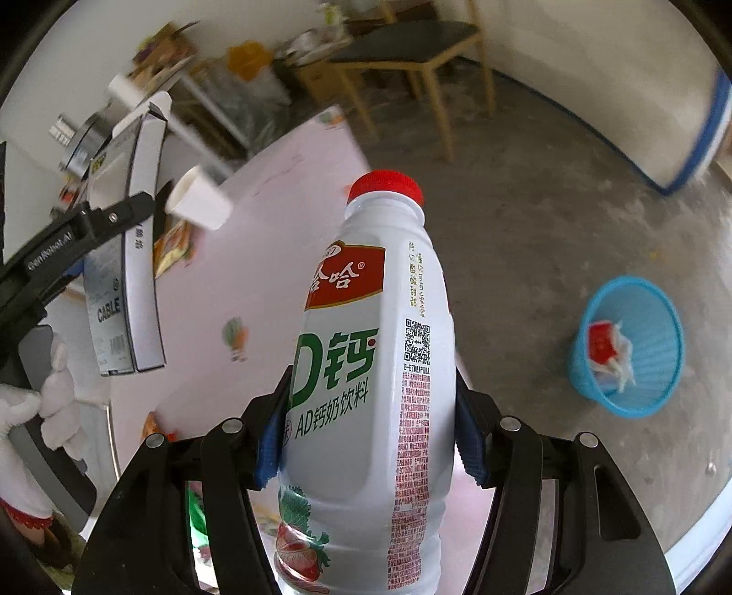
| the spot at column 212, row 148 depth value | 48 inches |
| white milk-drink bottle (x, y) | column 367, row 389 |
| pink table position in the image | column 274, row 256 |
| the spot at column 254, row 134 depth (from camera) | 47 inches |
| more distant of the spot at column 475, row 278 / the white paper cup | the spot at column 475, row 278 |
